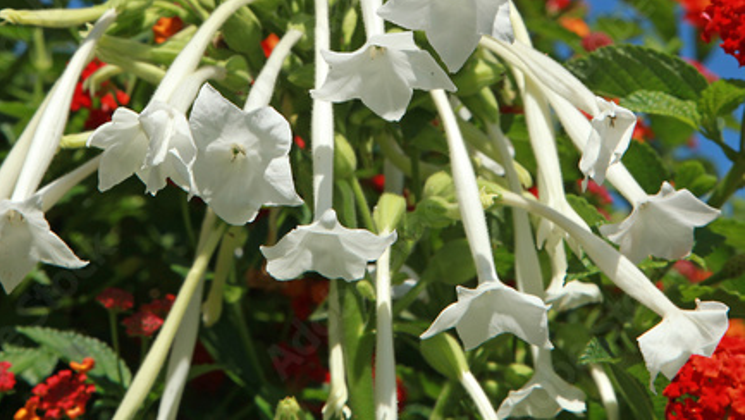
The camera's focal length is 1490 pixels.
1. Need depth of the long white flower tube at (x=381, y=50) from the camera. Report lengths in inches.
17.0
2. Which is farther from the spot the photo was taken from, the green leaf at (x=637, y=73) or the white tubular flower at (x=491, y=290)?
green leaf
